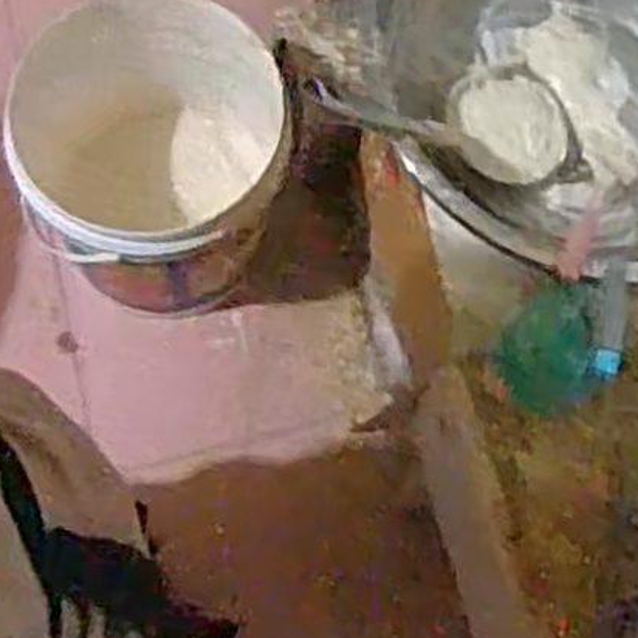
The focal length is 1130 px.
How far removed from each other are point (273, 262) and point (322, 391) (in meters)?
0.182

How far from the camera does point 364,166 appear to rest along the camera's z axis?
55.36 inches

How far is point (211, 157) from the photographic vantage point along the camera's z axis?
1462 mm

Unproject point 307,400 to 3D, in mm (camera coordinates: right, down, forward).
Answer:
(-15, 106, 1517)

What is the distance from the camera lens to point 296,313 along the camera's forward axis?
59.94 inches

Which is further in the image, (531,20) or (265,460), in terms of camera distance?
(265,460)

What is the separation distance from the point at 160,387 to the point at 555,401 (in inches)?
28.89

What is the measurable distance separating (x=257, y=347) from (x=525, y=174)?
644 millimetres

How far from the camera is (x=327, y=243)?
1494 mm

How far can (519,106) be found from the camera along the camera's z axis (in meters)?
0.986

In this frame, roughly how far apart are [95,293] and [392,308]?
39.8 cm

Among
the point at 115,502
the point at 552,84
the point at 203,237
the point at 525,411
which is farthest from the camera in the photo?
the point at 203,237

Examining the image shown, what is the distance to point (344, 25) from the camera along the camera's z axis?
1.429 metres

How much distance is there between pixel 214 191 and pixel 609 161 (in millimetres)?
626

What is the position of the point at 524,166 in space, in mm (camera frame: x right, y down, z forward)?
(175, -130, 961)

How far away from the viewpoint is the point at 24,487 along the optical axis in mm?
526

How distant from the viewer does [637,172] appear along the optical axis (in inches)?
39.26

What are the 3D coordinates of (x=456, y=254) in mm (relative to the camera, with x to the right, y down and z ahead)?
(115, -54, 952)

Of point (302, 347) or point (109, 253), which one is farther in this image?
point (302, 347)

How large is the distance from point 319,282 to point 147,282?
0.231 m

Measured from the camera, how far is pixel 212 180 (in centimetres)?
147.6

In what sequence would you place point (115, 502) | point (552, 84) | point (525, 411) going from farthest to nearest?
1. point (552, 84)
2. point (525, 411)
3. point (115, 502)

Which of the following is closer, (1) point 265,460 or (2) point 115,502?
(2) point 115,502
